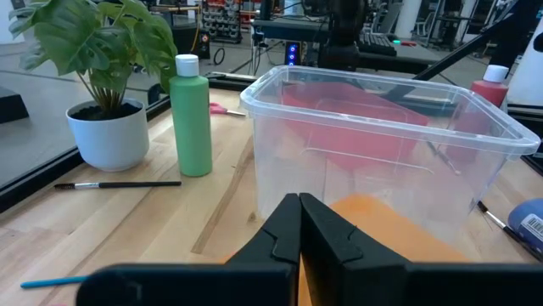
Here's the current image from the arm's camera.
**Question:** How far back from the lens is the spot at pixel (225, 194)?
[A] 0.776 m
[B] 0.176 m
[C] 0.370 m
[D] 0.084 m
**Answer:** [C]

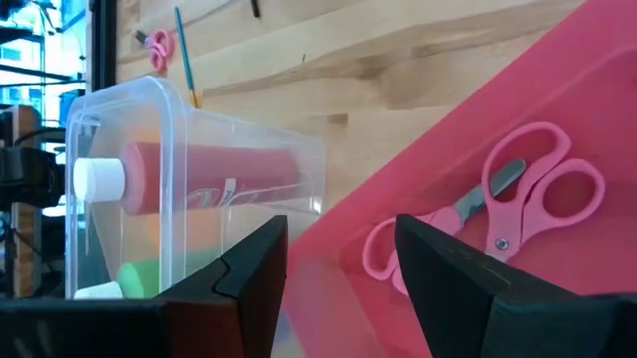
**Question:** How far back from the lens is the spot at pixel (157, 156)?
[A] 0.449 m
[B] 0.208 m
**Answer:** [B]

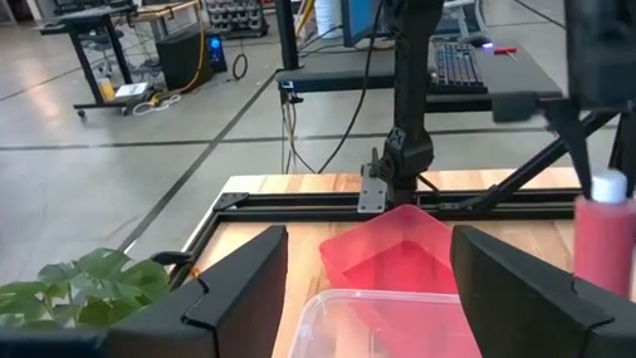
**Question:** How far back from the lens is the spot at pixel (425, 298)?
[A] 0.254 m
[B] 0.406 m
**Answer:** [B]

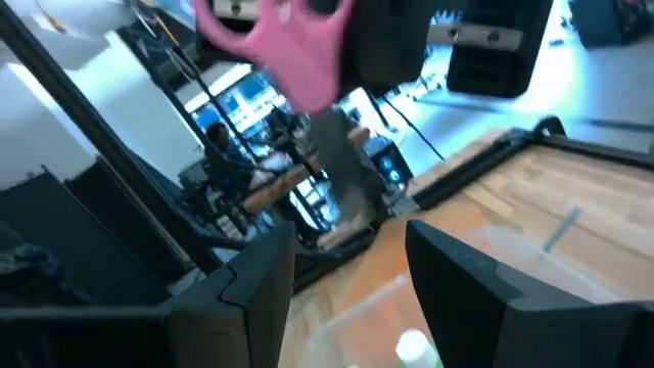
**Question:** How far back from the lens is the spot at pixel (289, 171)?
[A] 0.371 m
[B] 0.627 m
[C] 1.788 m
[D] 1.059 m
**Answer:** [C]

